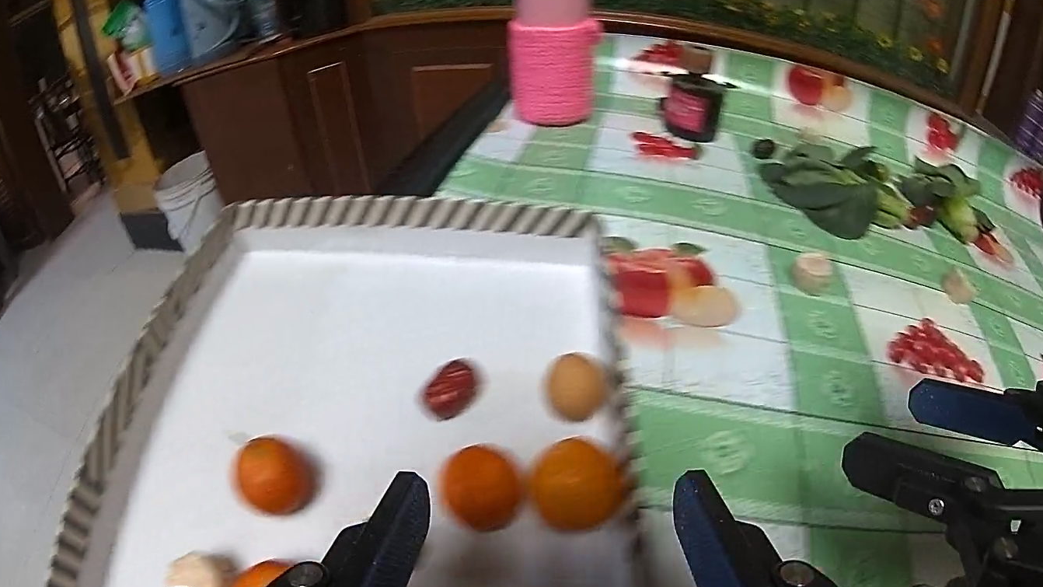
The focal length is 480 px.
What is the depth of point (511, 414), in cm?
20.6
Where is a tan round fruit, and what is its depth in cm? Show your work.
Position in the image: (575, 383)
Endpoints: (576, 353), (576, 421)
Size in the image = 421 - 353 = 68 px
Real size ≈ 2.8 cm
Distance from the camera = focal length × real size / size in the image = 480 × 2.8 / 68 = 19.8 cm
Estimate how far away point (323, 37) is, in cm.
96.5
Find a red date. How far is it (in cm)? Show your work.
Position in the image: (450, 390)
Endpoints: (429, 411), (473, 367)
Size in the image = √((473 - 429)² + (411 - 367)²) = 62 px
Real size ≈ 2.6 cm
Distance from the camera = focal length × real size / size in the image = 480 × 2.6 / 62 = 20.1 cm
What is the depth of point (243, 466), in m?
0.146
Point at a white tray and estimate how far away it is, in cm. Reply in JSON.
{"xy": [312, 334], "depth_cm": 22.1}
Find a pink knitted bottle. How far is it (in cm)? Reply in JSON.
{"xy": [554, 36], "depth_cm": 34.5}
